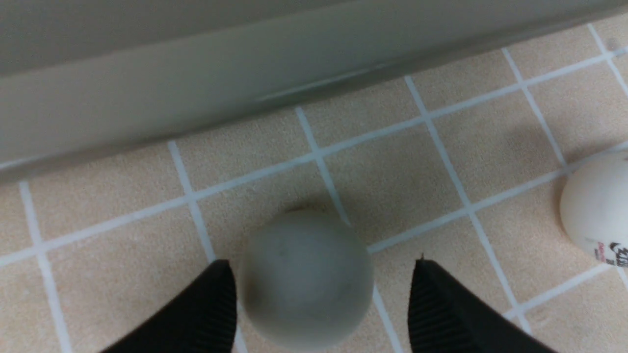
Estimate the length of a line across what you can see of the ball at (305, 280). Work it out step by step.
Real size ≈ 3.5 cm
Edges: (241, 262), (370, 300)
Size in the image = √((370 - 241)² + (300 - 262)²) = 134 px
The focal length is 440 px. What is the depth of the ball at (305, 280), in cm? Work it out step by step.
Depth = focal length × real size / size in the image = 440 × 3.5 / 134 = 11.5 cm
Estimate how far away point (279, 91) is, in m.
0.062
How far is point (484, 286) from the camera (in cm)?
15.6
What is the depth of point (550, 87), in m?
0.183
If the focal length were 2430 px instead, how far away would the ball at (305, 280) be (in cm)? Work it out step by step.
Depth = focal length × real size / size in the image = 2430 × 3.5 / 134 = 63.5 cm
